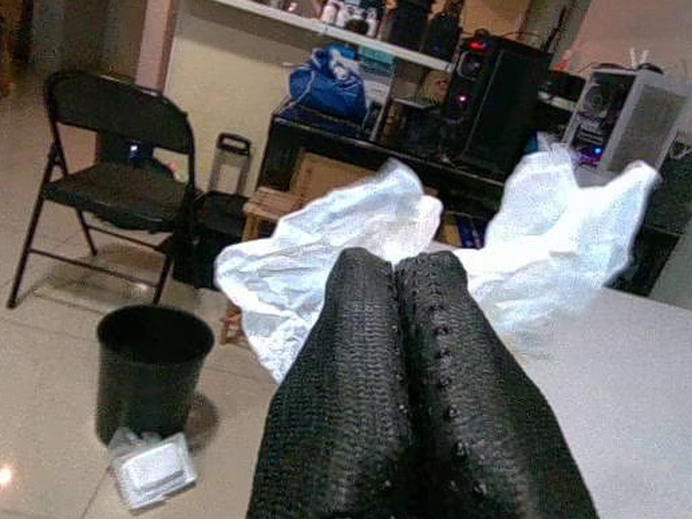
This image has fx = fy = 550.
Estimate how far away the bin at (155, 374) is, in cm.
103.3
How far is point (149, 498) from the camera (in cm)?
102.0
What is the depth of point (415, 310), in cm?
7.4
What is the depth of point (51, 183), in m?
1.419
